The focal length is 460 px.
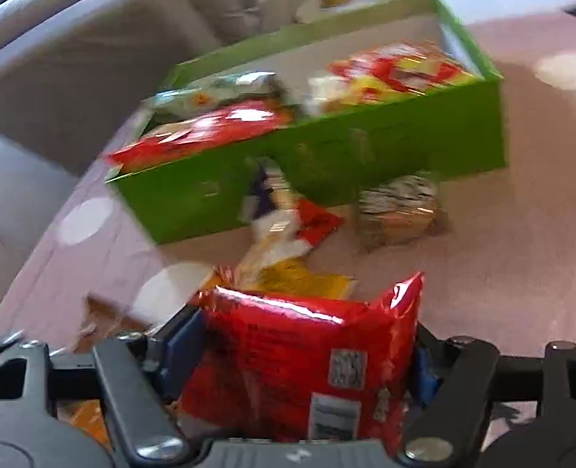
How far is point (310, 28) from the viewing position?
1.328 ft

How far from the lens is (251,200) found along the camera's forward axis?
0.29 metres

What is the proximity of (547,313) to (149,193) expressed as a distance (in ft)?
0.84

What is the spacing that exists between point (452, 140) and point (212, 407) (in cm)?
21.0

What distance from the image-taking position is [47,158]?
35.77 inches

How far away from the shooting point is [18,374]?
0.07 metres

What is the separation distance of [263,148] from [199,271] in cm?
9.6

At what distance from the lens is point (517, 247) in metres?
0.23

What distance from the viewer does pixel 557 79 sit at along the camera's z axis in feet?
1.02

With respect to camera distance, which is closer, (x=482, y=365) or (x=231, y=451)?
(x=231, y=451)

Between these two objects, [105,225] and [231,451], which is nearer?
[231,451]

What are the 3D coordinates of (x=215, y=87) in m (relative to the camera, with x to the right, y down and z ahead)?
(-0.058, -0.117, 0.350)

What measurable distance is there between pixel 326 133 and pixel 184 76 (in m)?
0.24

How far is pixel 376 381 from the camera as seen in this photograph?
9.6cm

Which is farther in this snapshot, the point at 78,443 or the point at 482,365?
the point at 482,365

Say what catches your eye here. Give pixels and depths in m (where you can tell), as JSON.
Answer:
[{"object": "red snack bag", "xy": [309, 364]}, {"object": "small clear pack", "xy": [398, 207]}, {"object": "green box", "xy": [352, 148], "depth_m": 0.268}, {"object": "sofa", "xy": [93, 37], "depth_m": 0.572}]

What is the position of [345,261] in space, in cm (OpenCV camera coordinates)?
(3.3, 1.6, 26.4)

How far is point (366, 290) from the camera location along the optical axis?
0.804 feet
